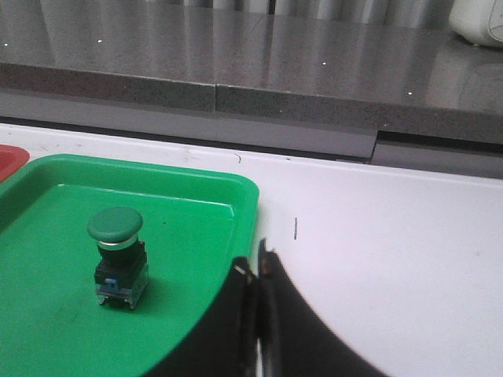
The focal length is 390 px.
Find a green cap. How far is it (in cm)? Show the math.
Pixel: (115, 224)
Opposite edges: (88, 224), (141, 224)
Size in the image = 141 − 88 = 53 px
Physical size ≈ 3.7 cm
Depth = focal length × physical size ÷ size in the image = 390 × 3.7 ÷ 53 = 27.2 cm
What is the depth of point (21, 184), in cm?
40.4
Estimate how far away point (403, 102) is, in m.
0.50
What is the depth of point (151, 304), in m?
0.31
